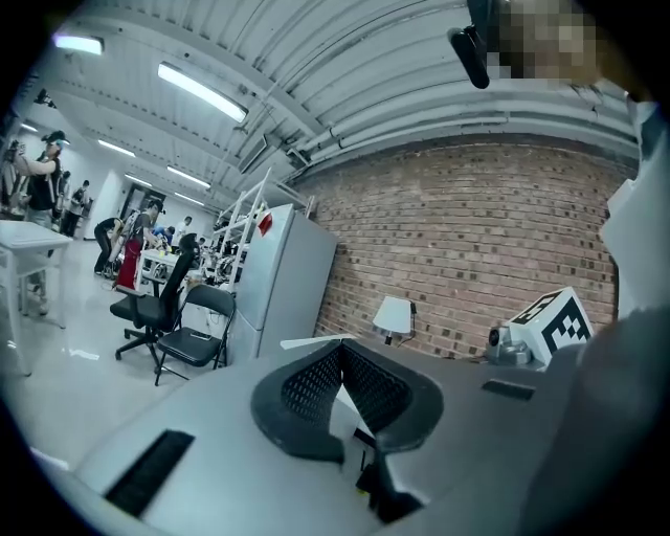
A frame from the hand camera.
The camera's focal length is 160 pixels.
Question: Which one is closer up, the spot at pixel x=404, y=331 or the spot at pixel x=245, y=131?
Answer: The spot at pixel x=404, y=331.

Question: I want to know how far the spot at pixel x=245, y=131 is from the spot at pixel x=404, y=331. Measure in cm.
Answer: ~259.4 centimetres.

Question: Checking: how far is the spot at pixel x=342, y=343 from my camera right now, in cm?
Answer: ~9.9 centimetres.

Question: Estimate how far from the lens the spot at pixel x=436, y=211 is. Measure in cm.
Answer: ~97.5 centimetres.

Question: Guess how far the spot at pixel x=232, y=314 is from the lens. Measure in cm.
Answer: ~109.1 centimetres.

